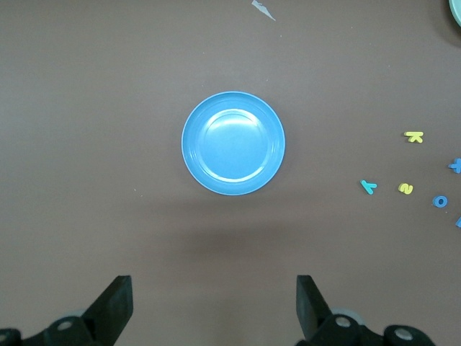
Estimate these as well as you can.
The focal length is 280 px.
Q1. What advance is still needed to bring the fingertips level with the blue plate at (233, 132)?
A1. 0.393 m forward.

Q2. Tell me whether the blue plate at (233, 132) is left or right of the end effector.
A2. Going by the photo, right.

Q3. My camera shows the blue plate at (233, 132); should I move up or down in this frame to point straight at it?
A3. Shift up, then it points at the blue plate at (233, 132).

